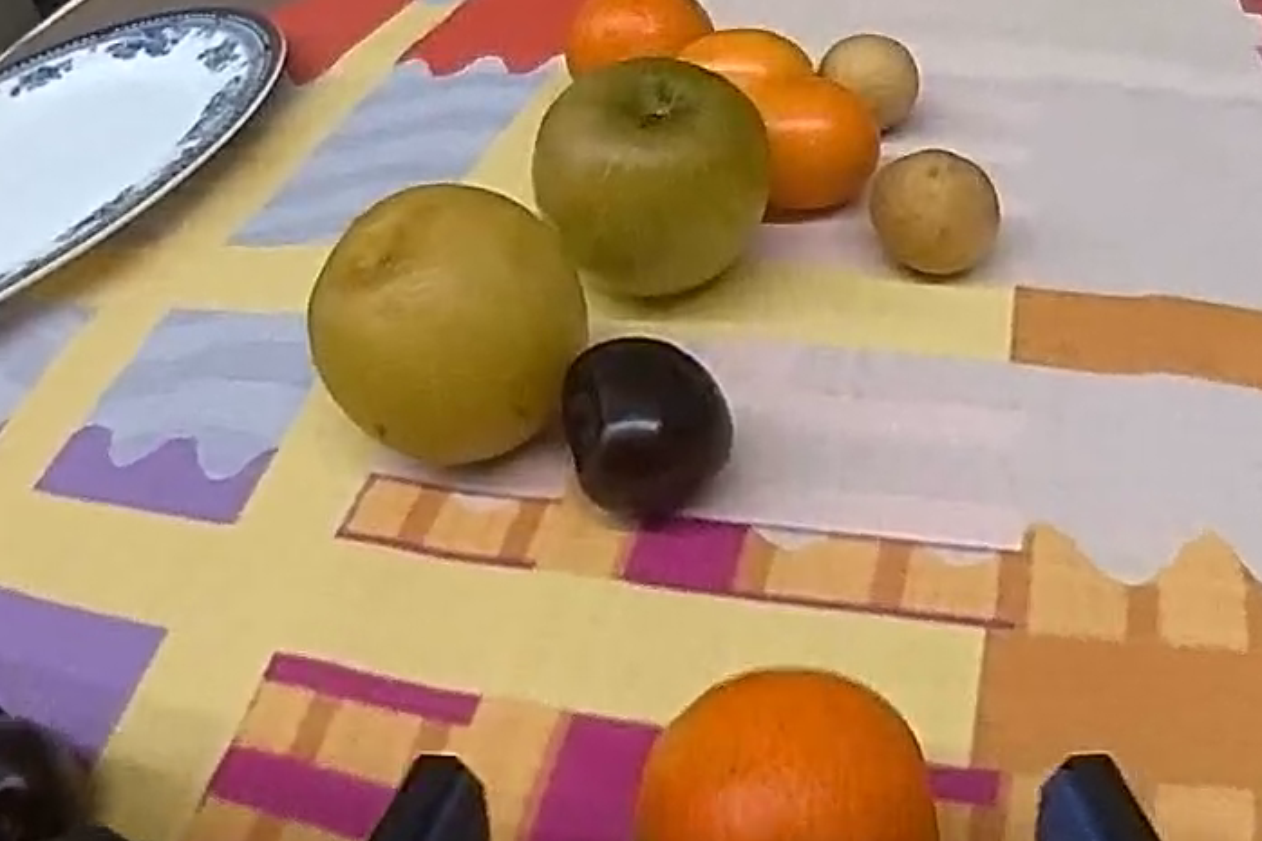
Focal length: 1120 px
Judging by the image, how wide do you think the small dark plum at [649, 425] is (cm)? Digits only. 2.6
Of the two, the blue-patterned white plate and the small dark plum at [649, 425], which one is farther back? blue-patterned white plate
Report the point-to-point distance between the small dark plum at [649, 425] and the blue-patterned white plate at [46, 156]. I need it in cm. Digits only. 29.7
